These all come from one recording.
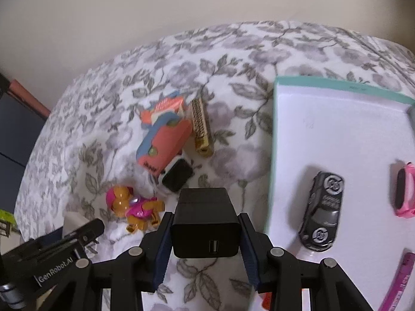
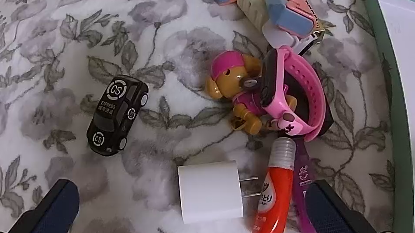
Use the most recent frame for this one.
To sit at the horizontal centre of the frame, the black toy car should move right.
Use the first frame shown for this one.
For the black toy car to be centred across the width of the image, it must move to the left.
